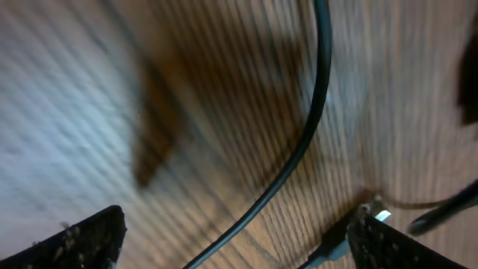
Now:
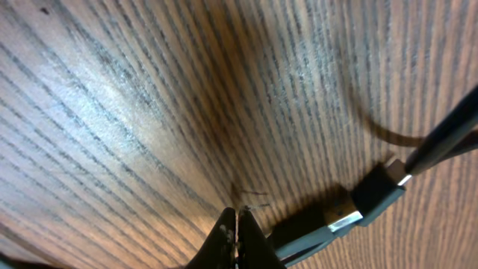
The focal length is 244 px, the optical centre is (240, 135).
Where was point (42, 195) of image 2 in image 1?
[147, 243]
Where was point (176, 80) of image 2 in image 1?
[260, 172]
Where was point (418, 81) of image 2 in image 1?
[413, 171]
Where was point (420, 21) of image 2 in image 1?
[413, 139]
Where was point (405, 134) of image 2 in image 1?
[405, 202]
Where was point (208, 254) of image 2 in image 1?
on the gripper
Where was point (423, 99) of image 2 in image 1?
[416, 180]
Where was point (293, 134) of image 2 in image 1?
[330, 203]
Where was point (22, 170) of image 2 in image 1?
[140, 227]
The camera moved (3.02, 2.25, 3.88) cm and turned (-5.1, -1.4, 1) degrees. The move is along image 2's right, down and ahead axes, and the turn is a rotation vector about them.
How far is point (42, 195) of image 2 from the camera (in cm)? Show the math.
Match in image 1: (147, 243)
Lens distortion: small
With the camera's turn undone = (147, 243) rotated by (5.1, 1.4, -1) degrees = (158, 219)
Shift in x = 158 - 42 = 116 px
Pixels from centre = 158 - 240 = -82 px
Depth = (focal length · move right - pixels from centre · move ahead) / shift = (244 · 3.02 - (-82) · 3.88) / 116 = (736.88 - (-318.16)) / 116 = 1055.04 / 116 = 9.1 cm
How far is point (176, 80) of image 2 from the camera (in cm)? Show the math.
Match in image 1: (260, 172)
Lens distortion: small
With the camera's turn undone = (260, 172) rotated by (5.1, 1.4, -1) degrees = (266, 150)
Shift in x = 266 - 176 = 90 px
Pixels from centre = 266 - 240 = 26 px
Depth = (focal length · move right - pixels from centre · move ahead) / shift = (244 · 3.02 - 26 · 3.88) / 90 = (736.88 - 100.88) / 90 = 636 / 90 = 7.1 cm
